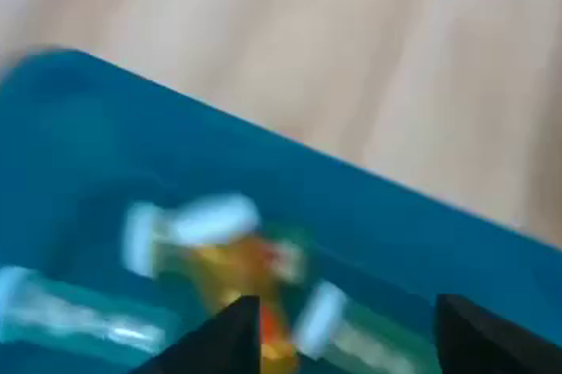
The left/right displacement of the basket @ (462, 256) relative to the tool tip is 1.3 inches right.
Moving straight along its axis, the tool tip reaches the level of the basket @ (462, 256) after 1.6 inches.
